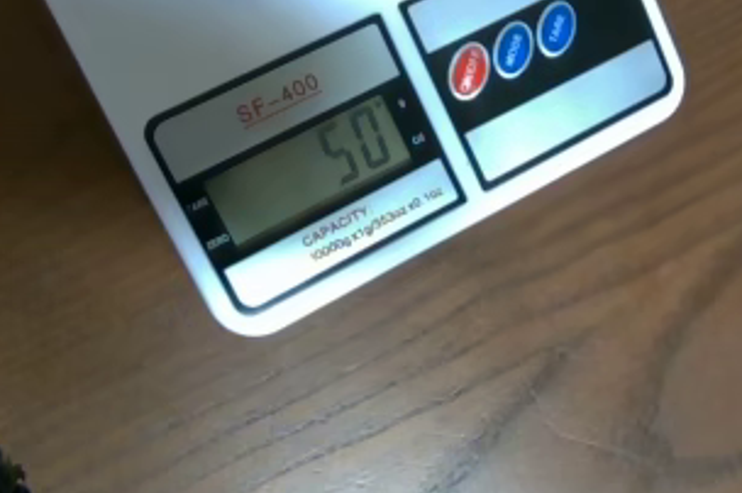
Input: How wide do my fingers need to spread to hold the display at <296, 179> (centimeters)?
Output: 2.0
